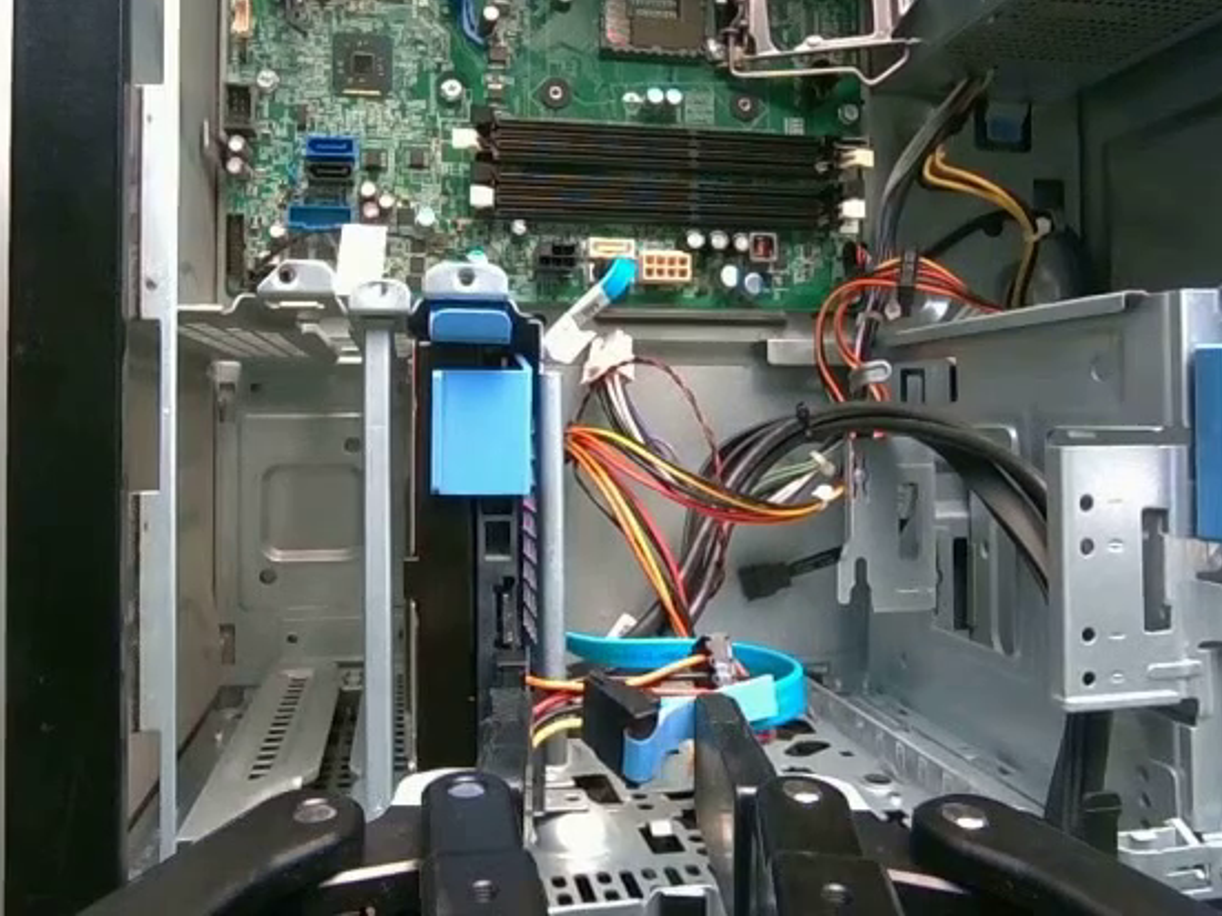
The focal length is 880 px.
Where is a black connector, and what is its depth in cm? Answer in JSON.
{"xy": [622, 710], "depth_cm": 15.2}
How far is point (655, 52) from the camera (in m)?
0.331
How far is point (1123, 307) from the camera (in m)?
0.214
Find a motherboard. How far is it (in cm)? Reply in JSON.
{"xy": [473, 67], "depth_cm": 32.2}
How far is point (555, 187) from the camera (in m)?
0.321
